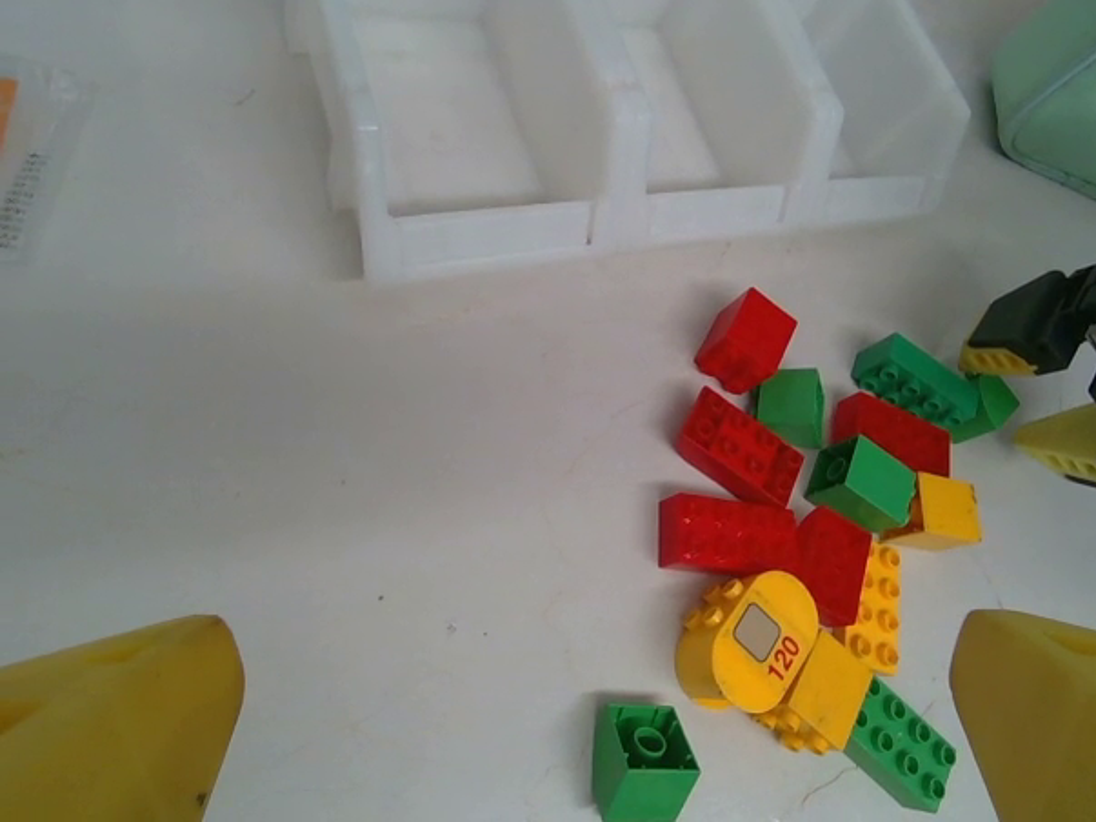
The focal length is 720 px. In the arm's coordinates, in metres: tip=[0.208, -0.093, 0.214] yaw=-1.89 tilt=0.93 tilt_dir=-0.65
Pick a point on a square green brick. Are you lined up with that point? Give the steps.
Square green brick: pixel (644, 759)
Spot straight below the gripper: (379, 681)
Gap right in the image ≈ 0.098 m
Gap up in the image ≈ -0.028 m
Image right, in the arm's axes = (cos(yaw), sin(yaw)) = (cos(-1.89), sin(-1.89)) = (-0.314, -0.949)
Image up, in the arm's axes = (-sin(yaw), cos(yaw)) = (0.949, -0.314)
Move = gap right × image right + gap up × image up = 0.098 × (-0.314, -0.949) + (-0.028) × (0.949, -0.314) = (-0.057, -0.084) m
Goal = tip + move = (0.208, -0.093) + (-0.057, -0.084) = (0.151, -0.177) m
Length of the move = √((-0.057)² + (-0.084)²) = 0.102 m
Lined up (within 0.02 m)? 0.102 ≥ 0.02, so no
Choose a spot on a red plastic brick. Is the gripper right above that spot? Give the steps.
Red plastic brick: pixel (740, 353)
Spot straight below the gripper: (379, 681)
Gap right in the image ≈ 0.154 m
Gap up in the image ≈ 0.149 m
Image right, in the arm's axes = (cos(yaw), sin(yaw)) = (cos(-1.89), sin(-1.89)) = (-0.314, -0.949)
Image up, in the arm's axes = (-sin(yaw), cos(yaw)) = (0.949, -0.314)
Move = gap right × image right + gap up × image up = 0.154 × (-0.314, -0.949) + 0.149 × (0.949, -0.314) = (0.093, -0.193) m
Goal = tip + move = (0.208, -0.093) + (0.093, -0.193) = (0.301, -0.286) m
Length of the move = √(0.093² + (-0.193)²) = 0.214 m
Lined up (within 0.02 m)? 0.214 ≥ 0.02, so no
